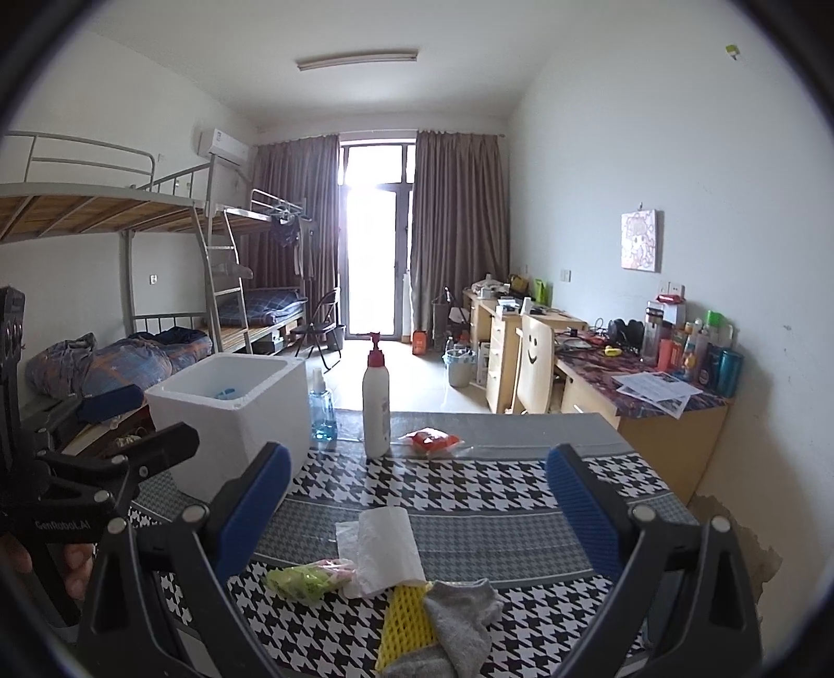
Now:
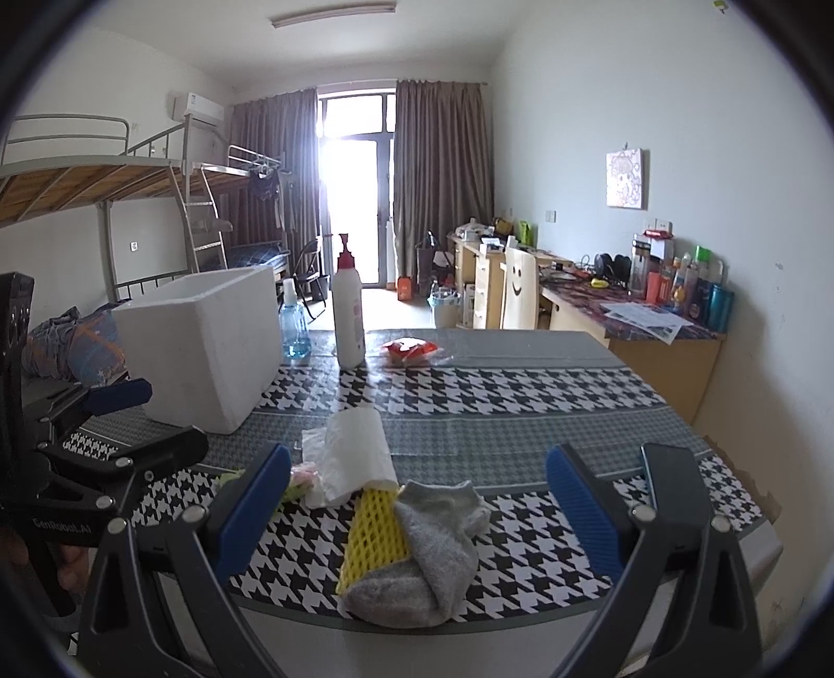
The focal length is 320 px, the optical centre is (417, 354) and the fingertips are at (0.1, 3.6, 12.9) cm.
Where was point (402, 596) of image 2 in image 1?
[431, 674]
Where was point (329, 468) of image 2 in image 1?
[364, 563]
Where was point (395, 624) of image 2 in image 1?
out of view
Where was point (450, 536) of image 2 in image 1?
[470, 627]
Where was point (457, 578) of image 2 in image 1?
[474, 659]
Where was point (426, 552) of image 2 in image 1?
[450, 640]
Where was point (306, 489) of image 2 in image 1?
[345, 583]
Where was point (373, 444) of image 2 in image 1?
[404, 545]
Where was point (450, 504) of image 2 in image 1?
[470, 600]
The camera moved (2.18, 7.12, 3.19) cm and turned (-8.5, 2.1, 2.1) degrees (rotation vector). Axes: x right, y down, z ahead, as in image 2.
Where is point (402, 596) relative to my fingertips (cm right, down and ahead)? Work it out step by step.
In image 1: (431, 674)
Lens distortion: too large to triangulate
Depth ~ 15.0 cm
Right of the camera ~ -0.9 cm
Down from the camera ~ 14.4 cm
From the fingertips = (right, down, depth) - fingertips = (-0.9, 14.4, 15.0) - (0.1, 3.6, 12.9) = (-1.0, 10.8, 2.1) cm
Between the fingers? no
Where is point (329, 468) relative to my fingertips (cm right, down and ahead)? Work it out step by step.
In image 1: (364, 563)
Lens distortion: too large to triangulate
Depth ~ 26.9 cm
Right of the camera ~ -8.0 cm
Down from the camera ~ 10.2 cm
From the fingertips = (right, down, depth) - fingertips = (-8.0, 10.2, 26.9) - (0.1, 3.6, 12.9) = (-8.1, 6.6, 14.0) cm
Between the fingers? no
